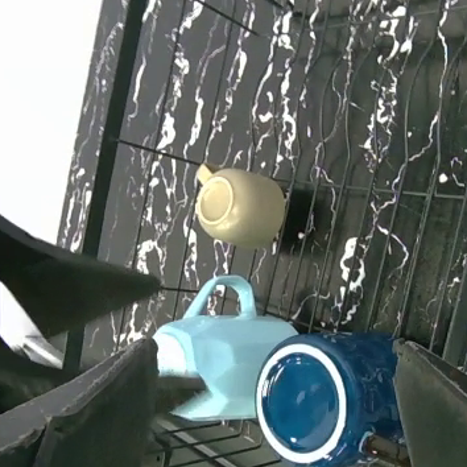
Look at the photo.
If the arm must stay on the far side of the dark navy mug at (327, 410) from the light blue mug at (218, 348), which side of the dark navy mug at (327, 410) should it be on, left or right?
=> right
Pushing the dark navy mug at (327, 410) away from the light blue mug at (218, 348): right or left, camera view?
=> right
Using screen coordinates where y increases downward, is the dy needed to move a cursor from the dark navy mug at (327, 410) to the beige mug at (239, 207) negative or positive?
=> negative
